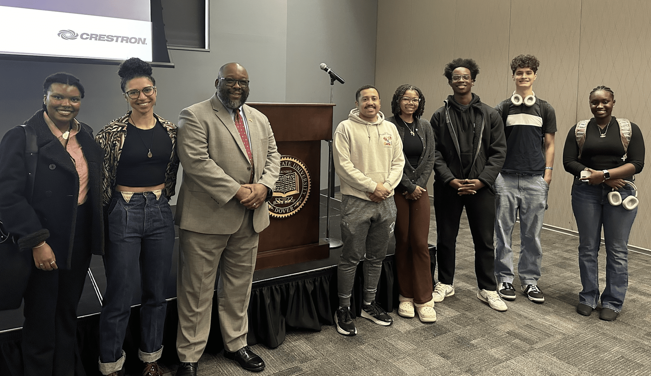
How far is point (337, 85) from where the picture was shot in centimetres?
727

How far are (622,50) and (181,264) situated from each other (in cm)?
451

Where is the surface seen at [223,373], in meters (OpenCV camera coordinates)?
(-0.50, 0.91, 2.38)

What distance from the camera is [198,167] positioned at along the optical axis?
2.12 meters

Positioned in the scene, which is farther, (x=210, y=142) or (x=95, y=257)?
(x=95, y=257)

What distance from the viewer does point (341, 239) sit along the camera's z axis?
11.7ft

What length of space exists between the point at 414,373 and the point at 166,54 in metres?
3.48

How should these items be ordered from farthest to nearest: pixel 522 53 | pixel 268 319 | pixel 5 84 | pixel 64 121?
pixel 522 53, pixel 5 84, pixel 268 319, pixel 64 121

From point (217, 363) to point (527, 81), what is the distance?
2.62 m

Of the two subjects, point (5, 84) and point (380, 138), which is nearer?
point (380, 138)

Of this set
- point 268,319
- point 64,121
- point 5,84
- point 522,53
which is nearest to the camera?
point 64,121

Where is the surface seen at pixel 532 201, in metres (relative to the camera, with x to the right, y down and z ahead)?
(1.41, 0.09, 3.30)

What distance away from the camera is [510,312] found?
3.20m

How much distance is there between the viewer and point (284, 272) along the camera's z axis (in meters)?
2.86

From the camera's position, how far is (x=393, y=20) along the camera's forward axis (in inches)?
291

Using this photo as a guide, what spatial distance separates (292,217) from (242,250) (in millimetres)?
699

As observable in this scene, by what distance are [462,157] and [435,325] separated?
106 cm

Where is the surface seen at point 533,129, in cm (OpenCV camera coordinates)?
(140, -39, 326)

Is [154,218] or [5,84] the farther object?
[5,84]

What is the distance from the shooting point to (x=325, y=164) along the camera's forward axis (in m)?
7.51

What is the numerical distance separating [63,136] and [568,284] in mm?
3554

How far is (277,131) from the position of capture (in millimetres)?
2811

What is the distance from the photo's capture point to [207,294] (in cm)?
231
